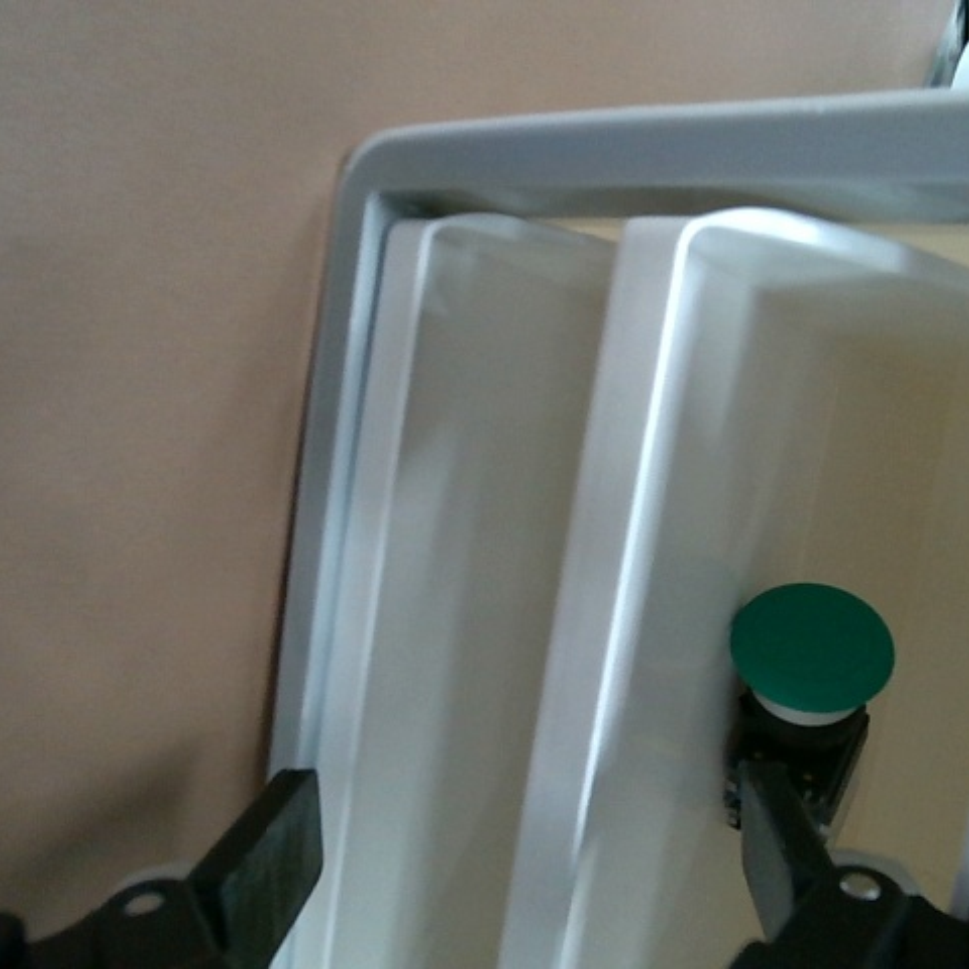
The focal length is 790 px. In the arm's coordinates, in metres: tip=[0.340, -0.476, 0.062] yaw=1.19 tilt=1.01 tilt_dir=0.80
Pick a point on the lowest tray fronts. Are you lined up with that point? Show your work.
Lowest tray fronts: pixel (479, 507)
Spot straight below the gripper: (534, 789)
Error right in the picture ≈ 0.035 m, ignoring height (the point only appears left of the landing spot because of the viewpoint)
Error up in the picture ≈ 0.041 m
Picture right, in the arm's axes = (cos(yaw), sin(yaw)) = (cos(1.19), sin(1.19)) = (0.372, 0.928)
Picture up, in the arm's axes = (-sin(yaw), cos(yaw)) = (-0.928, 0.372)
Move = error right × picture right + error up × picture up = 0.035 × (0.372, 0.928) + 0.041 × (-0.928, 0.372) = (-0.025, 0.048) m
New position = tip + move = (0.340, -0.476) + (-0.025, 0.048) = (0.315, -0.428) m
Length of the move = √((-0.025)² + 0.048²) = 0.054 m
Lined up (within 0.02 m)? 0.054 ≥ 0.02, so no
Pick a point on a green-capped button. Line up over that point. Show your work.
Green-capped button: pixel (814, 651)
Spot straight below the gripper: (534, 789)
Error right in the picture ≈ 0.061 m
Error up in the picture ≈ 0.012 m
Picture right, in the arm's axes = (cos(yaw), sin(yaw)) = (cos(1.19), sin(1.19)) = (0.372, 0.928)
Picture up, in the arm's axes = (-sin(yaw), cos(yaw)) = (-0.928, 0.372)
Move = error right × picture right + error up × picture up = 0.061 × (0.372, 0.928) + 0.012 × (-0.928, 0.372) = (0.012, 0.061) m
New position = tip + move = (0.340, -0.476) + (0.012, 0.061) = (0.352, -0.415) m
Length of the move = √(0.012² + 0.061²) = 0.062 m
Lined up before the move (within 0.02 m)? 0.062 ≥ 0.02, so no
